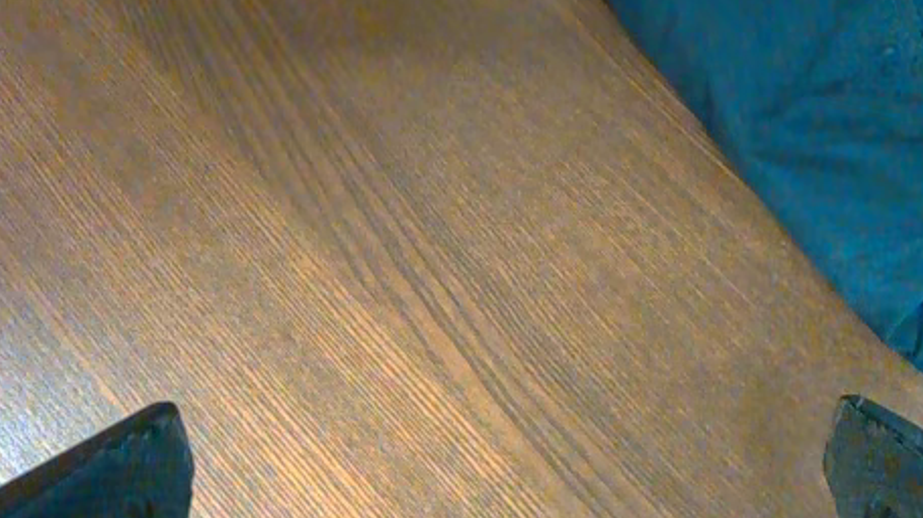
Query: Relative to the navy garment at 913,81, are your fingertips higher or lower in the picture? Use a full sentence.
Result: The fingertips are lower in the picture.
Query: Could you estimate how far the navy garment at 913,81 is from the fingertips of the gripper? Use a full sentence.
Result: The distance separating the navy garment at 913,81 from the fingertips is 0.313 m.
